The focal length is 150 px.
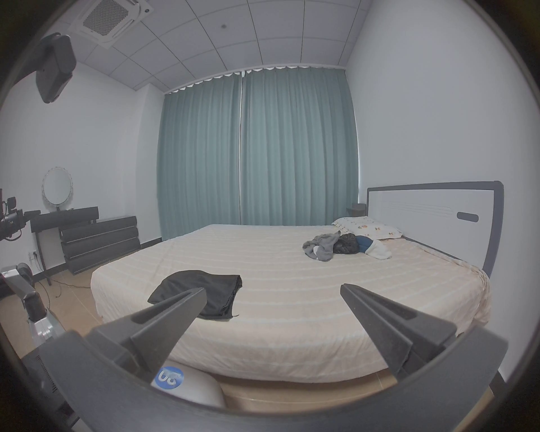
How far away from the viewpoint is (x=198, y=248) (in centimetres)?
91.8

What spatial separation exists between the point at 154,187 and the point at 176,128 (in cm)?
111.6

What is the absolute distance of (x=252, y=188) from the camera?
2.027m

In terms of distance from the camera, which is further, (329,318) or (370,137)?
(370,137)

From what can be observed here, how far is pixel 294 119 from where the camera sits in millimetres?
1821

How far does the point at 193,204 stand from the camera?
2.180 meters

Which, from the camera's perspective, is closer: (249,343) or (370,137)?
(249,343)

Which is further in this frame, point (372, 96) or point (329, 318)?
point (372, 96)

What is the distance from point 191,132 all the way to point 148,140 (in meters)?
0.848

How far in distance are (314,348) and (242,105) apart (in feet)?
8.560

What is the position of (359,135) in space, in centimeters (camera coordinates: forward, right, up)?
(166.3, 124.4, 111.9)

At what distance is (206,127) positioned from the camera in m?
1.981

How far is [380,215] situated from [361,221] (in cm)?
30.1

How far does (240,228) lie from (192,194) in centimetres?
117.5

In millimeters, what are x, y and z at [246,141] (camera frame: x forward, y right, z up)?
(1941, -328, 1062)

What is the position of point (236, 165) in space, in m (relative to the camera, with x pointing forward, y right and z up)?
(2.011, -0.480, 0.725)

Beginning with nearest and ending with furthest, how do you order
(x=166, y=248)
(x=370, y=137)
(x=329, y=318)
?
1. (x=329, y=318)
2. (x=166, y=248)
3. (x=370, y=137)

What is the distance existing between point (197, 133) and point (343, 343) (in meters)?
2.751

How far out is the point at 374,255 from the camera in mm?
704

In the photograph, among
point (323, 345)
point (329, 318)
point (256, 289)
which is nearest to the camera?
point (323, 345)

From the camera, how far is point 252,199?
6.720ft

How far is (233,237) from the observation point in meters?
1.215

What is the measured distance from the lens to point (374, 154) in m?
1.387
